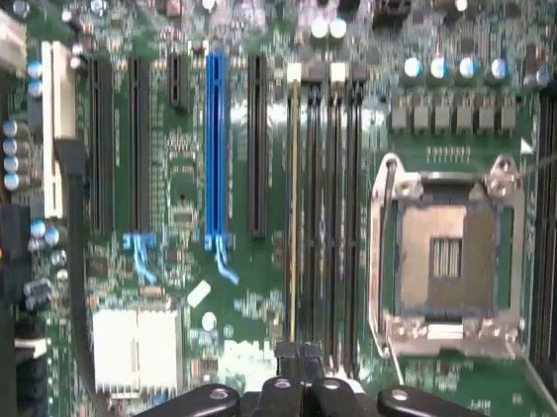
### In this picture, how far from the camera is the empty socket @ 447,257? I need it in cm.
20 cm

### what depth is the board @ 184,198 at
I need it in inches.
8 in

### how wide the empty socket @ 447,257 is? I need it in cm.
5 cm

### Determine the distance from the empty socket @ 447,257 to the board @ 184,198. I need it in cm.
14 cm

